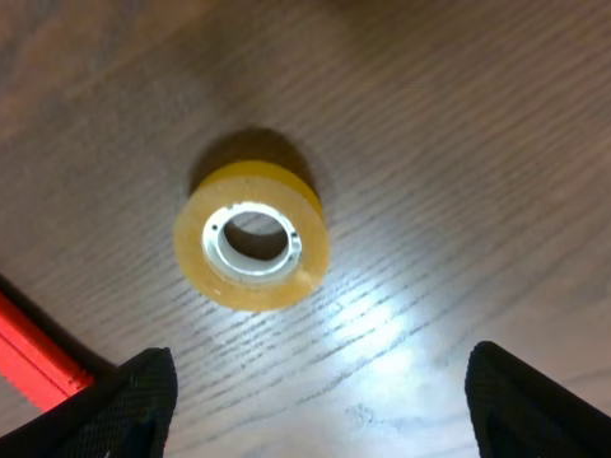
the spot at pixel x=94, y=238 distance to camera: 0.167 metres
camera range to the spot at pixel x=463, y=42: 0.140 metres
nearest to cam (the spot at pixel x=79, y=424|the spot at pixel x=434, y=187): the spot at pixel x=79, y=424
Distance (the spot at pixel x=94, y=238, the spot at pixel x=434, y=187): 0.136 metres
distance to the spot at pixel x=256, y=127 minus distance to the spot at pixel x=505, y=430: 0.073 metres
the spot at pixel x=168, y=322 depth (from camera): 0.183 metres
